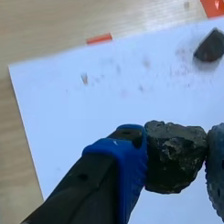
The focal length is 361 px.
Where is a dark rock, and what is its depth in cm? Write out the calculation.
Pixel: (174, 156)
Edges: (176, 124), (176, 193)
Span in pixels = 193 − 124 = 69 px
Physical span ≈ 2.9 cm
Depth = focal length × physical span / span in pixels = 361 × 2.9 / 69 = 15.2 cm
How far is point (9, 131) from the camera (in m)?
0.248
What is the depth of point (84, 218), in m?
0.093
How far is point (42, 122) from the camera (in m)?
0.252
